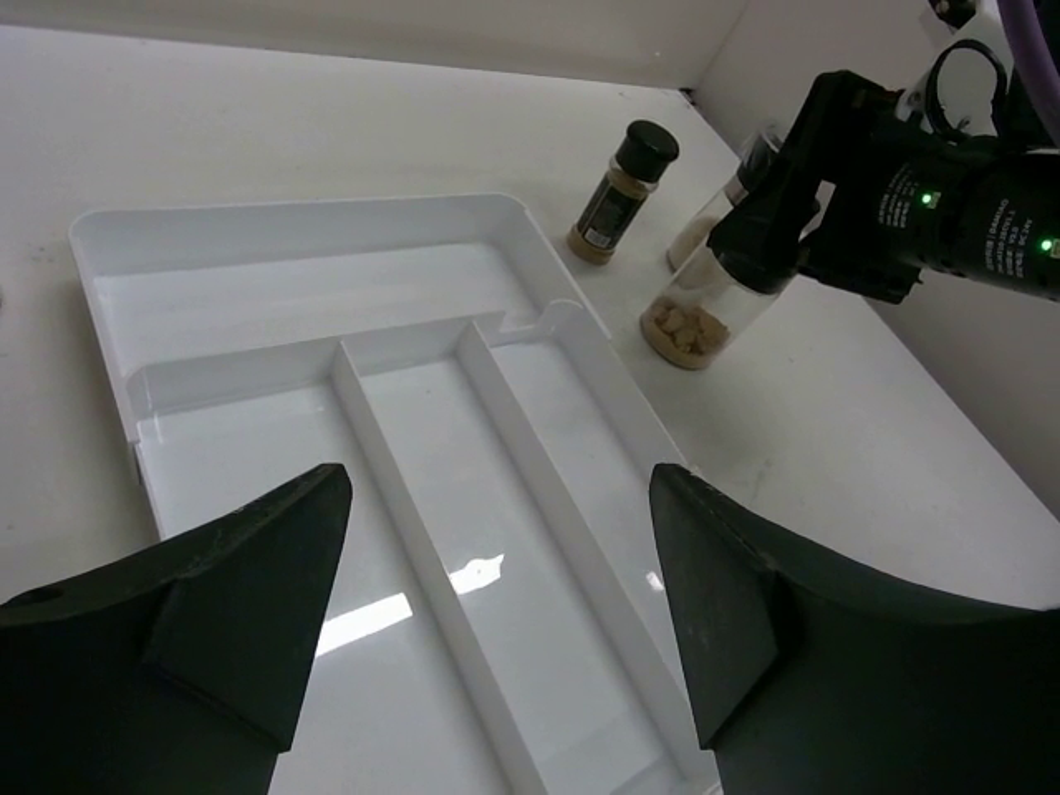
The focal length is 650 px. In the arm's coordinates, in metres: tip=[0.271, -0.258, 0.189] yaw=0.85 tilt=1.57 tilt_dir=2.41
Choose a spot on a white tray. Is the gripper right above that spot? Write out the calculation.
White tray: pixel (466, 550)
Spot straight below the gripper: (352, 685)
Error right in the image ~ 0.047 m
Error up in the image ~ 0.069 m
Image right, in the arm's axes = (cos(yaw), sin(yaw)) = (cos(0.85), sin(0.85)) = (0.660, 0.751)
Image up, in the arm's axes = (-sin(yaw), cos(yaw)) = (-0.751, 0.660)
Move = error right * image right + error up * image up = 0.047 * (0.660, 0.751) + 0.069 * (-0.751, 0.660) = (-0.021, 0.081) m
Goal = tip + move = (0.271, -0.258) + (-0.021, 0.081) = (0.250, -0.177) m
Distance to move = sqrt((-0.021)**2 + 0.081**2) = 0.084 m
Lined up (within 0.02 m)? 0.084 >= 0.02, so no
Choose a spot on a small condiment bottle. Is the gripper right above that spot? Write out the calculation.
Small condiment bottle: pixel (650, 149)
Spot straight below the gripper: (352, 685)
Error right in the image ~ 0.128 m
Error up in the image ~ 0.330 m
Image right, in the arm's axes = (cos(yaw), sin(yaw)) = (cos(0.85), sin(0.85)) = (0.660, 0.751)
Image up, in the arm's axes = (-sin(yaw), cos(yaw)) = (-0.751, 0.660)
Move = error right * image right + error up * image up = 0.128 * (0.660, 0.751) + 0.330 * (-0.751, 0.660) = (-0.163, 0.314) m
Goal = tip + move = (0.271, -0.258) + (-0.163, 0.314) = (0.108, 0.056) m
Distance to move = sqrt((-0.163)**2 + 0.314**2) = 0.354 m
Lined up (within 0.02 m)? 0.354 >= 0.02, so no
